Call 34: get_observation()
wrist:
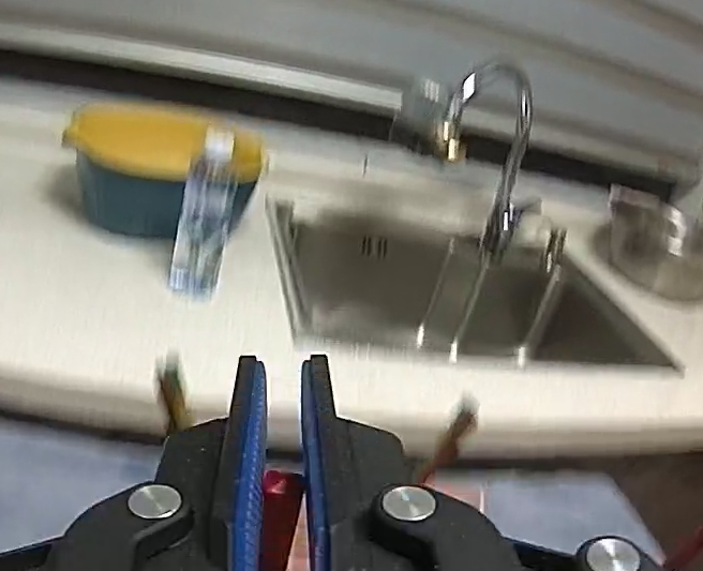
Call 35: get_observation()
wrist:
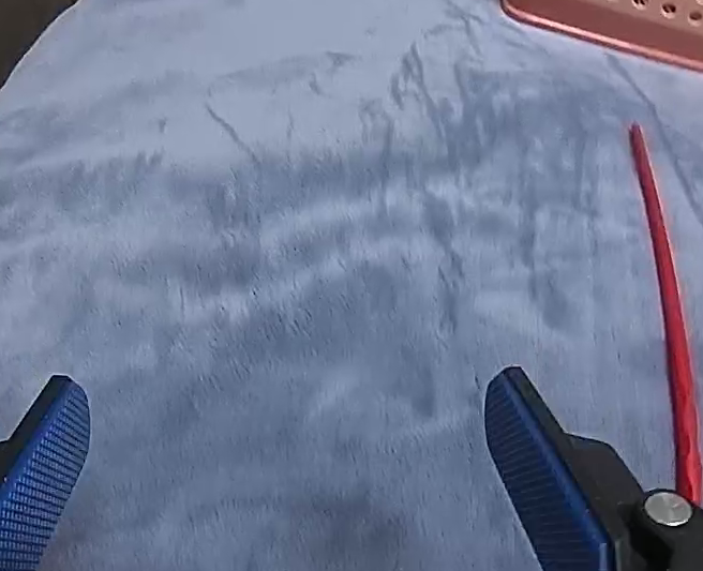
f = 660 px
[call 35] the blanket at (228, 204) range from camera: 9.2 inches
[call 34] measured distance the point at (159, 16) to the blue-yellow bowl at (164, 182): 15.6 inches
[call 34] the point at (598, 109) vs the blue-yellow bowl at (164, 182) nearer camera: The blue-yellow bowl at (164, 182)
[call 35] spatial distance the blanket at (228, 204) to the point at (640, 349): 6.2 inches
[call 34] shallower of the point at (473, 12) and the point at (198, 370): The point at (198, 370)
